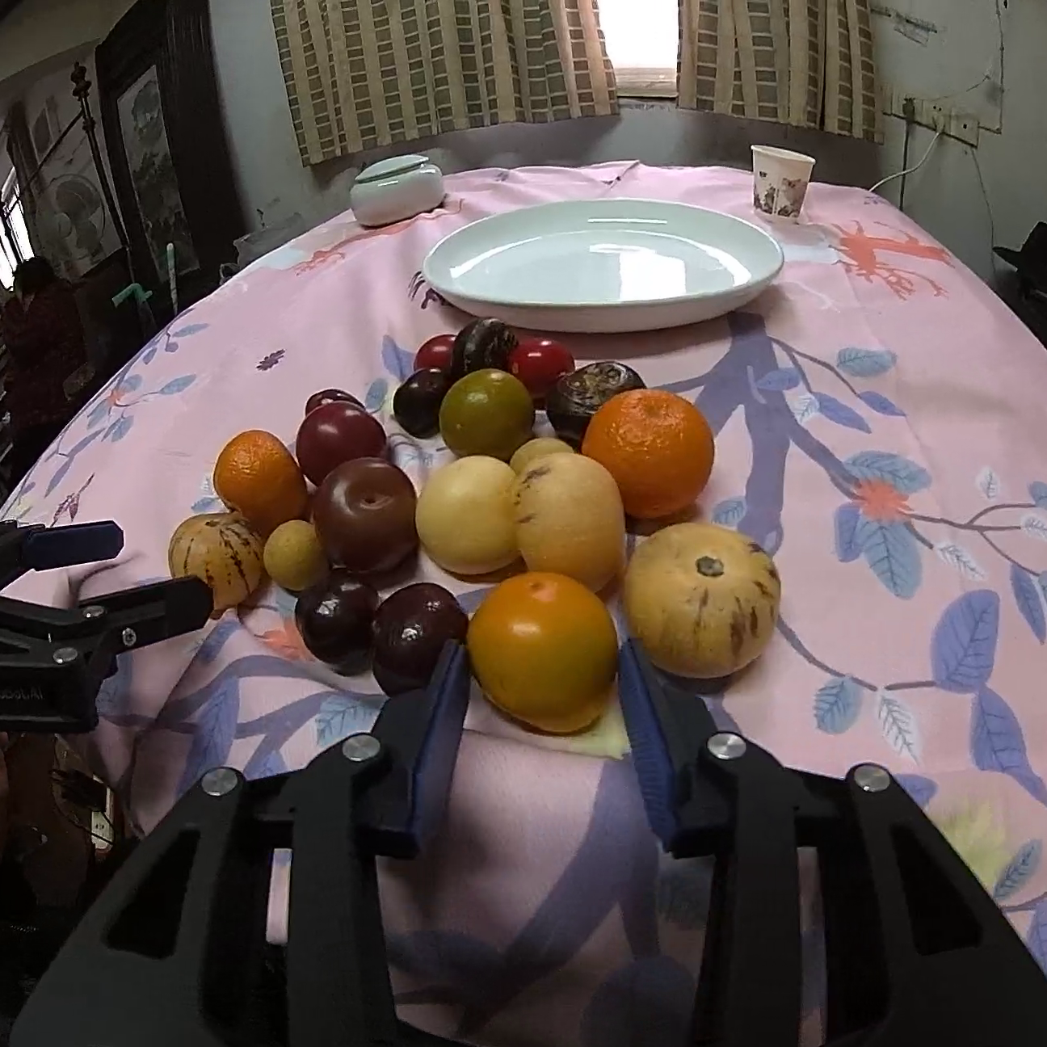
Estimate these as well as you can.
Query: Which way, right or left in the camera view, would the paper cup at (781, 182) need to slide to close the horizontal gap with the white lidded jar at (397, 191)?
Result: left
Query: Picture a shutter sliding up over the image from the bottom. Which gets covered first: the small orange at (545, 647) or the paper cup at (781, 182)?
Result: the small orange
Query: To make the centring error on the striped yellow melon at (703, 599) worse, should the camera be rotated left or right?
Result: left
Query: If this photo were mirrored left-to-right, would the paper cup at (781, 182) then appear to the right of the white lidded jar at (397, 191)?
Result: no
Query: If a fog effect that thickens with distance were added to this image, which of the striped yellow melon at (703, 599) or the white lidded jar at (397, 191) would look more washed out?
Result: the white lidded jar
Query: If the small orange at (545, 647) were moved to the other side of the striped yellow melon at (703, 599), which way would it travel in the picture, left or right?
Result: right
